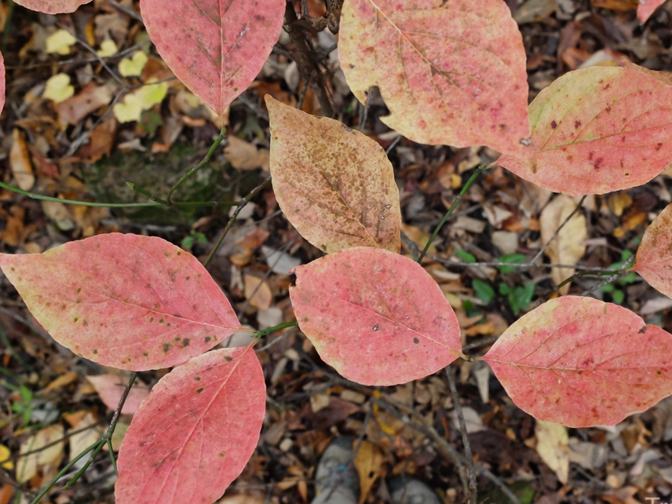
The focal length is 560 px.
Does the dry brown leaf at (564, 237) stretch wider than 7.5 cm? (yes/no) no
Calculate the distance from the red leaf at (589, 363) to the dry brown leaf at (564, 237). The estimated distance from the dry brown leaf at (564, 237) to the red leaf at (589, 363) is 37.2 cm.
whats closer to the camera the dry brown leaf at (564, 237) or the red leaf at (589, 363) Looking at the dry brown leaf at (564, 237) and the red leaf at (589, 363), the camera sits closer to the red leaf.
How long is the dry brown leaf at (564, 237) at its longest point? Judging from the image, the dry brown leaf at (564, 237) is about 10.5 cm long.
